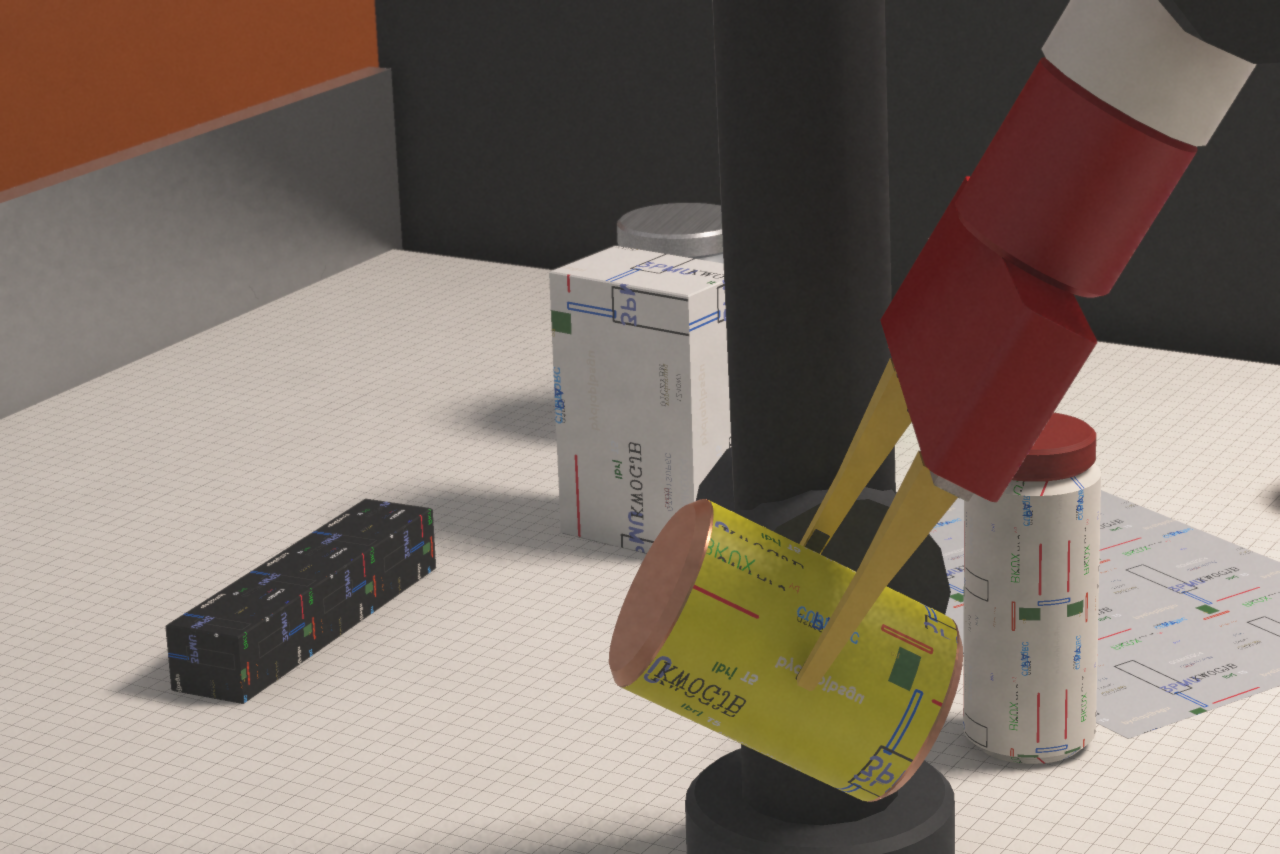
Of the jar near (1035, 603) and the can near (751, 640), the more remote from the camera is the jar.
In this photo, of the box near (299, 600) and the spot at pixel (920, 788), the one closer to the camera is the spot at pixel (920, 788).
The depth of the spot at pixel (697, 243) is 5.5 ft.
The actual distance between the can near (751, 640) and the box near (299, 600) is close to 1.6 ft.
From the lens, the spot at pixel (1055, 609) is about 4.2 ft away.
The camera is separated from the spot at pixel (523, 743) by 4.4 ft.
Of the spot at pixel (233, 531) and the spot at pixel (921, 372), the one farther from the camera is the spot at pixel (233, 531).
